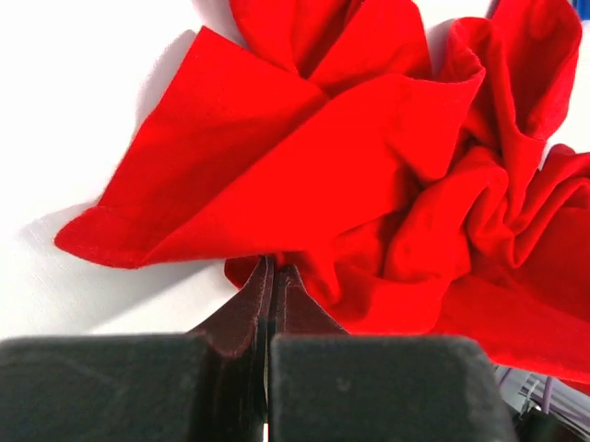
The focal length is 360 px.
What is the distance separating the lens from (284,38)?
132 millimetres

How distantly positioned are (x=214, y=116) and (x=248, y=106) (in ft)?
0.044

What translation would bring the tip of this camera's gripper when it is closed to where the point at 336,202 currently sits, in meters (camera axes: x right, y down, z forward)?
(0.024, -0.029, 0.013)

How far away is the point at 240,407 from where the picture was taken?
5.6 centimetres

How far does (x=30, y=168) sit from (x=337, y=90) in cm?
11.5

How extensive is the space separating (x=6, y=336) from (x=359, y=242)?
14.5cm

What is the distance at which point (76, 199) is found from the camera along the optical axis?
11.0 centimetres

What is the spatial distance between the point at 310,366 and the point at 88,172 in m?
0.106

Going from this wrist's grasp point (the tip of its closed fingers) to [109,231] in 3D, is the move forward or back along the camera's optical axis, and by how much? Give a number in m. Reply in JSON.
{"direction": "back", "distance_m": 0.030}

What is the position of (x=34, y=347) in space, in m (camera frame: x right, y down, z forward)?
(-0.024, 0.011, 0.033)

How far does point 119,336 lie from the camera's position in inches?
1.35

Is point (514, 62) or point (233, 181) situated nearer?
point (233, 181)

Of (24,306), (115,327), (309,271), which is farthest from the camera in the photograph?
(309,271)

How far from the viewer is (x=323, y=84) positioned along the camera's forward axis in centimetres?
15.0

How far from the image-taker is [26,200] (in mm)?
102

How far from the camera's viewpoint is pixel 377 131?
16.0 cm

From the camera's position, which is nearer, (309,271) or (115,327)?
(115,327)

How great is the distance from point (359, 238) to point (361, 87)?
0.074m

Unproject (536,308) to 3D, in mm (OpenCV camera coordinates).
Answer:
(155, 54, 232)

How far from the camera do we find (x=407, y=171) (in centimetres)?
18.5

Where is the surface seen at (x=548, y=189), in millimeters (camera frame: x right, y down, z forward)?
(186, -27, 265)

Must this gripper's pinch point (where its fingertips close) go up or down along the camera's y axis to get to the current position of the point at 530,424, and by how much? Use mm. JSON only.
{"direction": "down", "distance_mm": 187}

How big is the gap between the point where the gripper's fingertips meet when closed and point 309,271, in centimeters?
1.3

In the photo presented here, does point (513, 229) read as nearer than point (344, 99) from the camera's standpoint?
No

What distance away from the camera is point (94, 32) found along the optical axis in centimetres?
9.9

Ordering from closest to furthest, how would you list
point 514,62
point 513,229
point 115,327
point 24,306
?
point 24,306 → point 115,327 → point 514,62 → point 513,229

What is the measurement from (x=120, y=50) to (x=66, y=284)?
7.6 centimetres
